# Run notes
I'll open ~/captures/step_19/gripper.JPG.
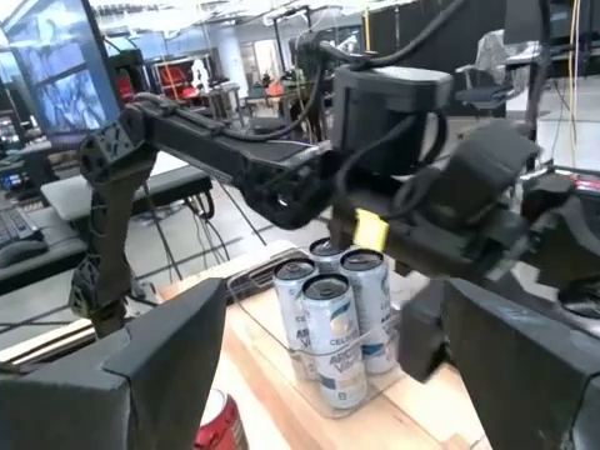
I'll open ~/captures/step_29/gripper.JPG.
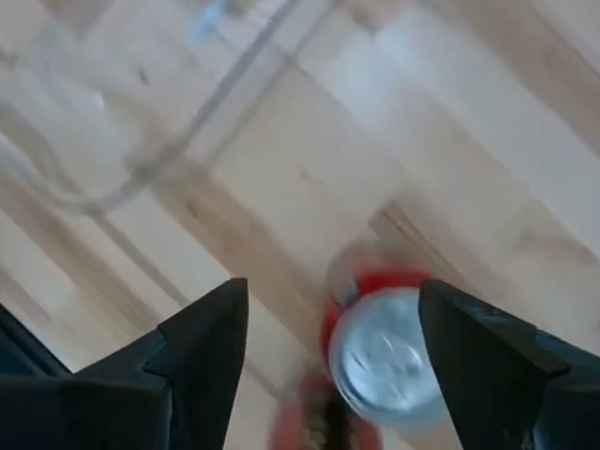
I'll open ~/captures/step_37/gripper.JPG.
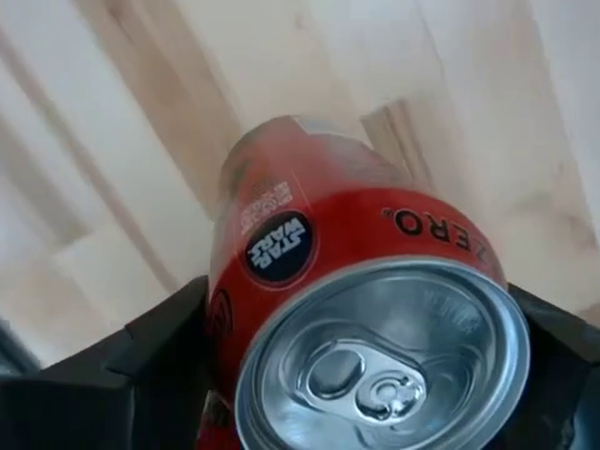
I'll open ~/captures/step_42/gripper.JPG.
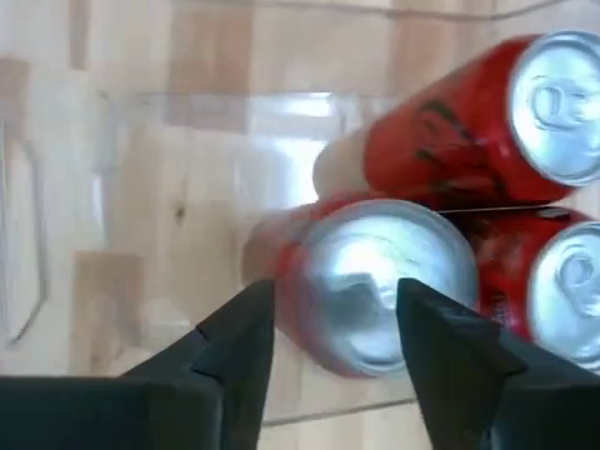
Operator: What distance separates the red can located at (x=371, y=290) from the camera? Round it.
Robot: 0.12 m
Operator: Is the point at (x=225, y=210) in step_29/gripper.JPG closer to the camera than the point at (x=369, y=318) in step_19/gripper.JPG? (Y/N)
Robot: Y
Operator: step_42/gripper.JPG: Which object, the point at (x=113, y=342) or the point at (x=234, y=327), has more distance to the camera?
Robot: the point at (x=113, y=342)
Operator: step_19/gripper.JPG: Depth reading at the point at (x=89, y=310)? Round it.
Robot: 0.63 m
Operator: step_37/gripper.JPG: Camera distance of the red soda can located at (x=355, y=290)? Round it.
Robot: 0.07 m
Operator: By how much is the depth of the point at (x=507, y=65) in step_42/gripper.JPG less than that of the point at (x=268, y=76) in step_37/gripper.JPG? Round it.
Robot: 0.05 m
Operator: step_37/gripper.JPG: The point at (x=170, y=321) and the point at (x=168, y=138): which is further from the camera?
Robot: the point at (x=168, y=138)
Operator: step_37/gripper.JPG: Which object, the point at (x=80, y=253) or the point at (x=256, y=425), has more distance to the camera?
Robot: the point at (x=80, y=253)
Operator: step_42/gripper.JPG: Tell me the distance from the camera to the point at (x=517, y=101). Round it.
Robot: 0.14 m
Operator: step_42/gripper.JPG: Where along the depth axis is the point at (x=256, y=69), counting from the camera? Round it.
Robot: 0.24 m
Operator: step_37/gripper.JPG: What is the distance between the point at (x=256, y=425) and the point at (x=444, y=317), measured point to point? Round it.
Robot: 0.04 m
